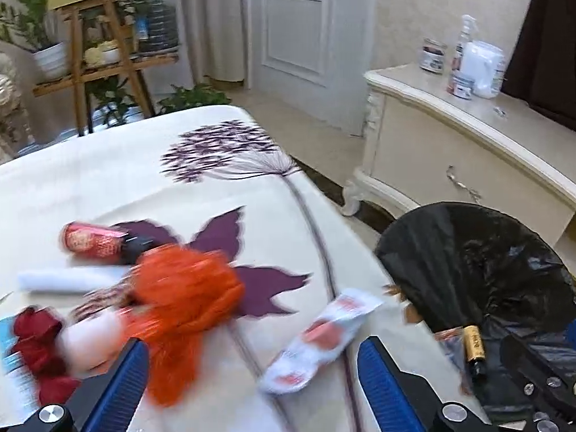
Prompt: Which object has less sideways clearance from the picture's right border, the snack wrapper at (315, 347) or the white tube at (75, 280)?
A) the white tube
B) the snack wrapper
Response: B) the snack wrapper

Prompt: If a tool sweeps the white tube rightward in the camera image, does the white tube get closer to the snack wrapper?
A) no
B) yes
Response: B) yes

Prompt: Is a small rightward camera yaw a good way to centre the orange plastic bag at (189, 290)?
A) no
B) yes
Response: A) no

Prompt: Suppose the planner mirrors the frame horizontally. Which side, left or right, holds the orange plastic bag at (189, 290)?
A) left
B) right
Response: B) right

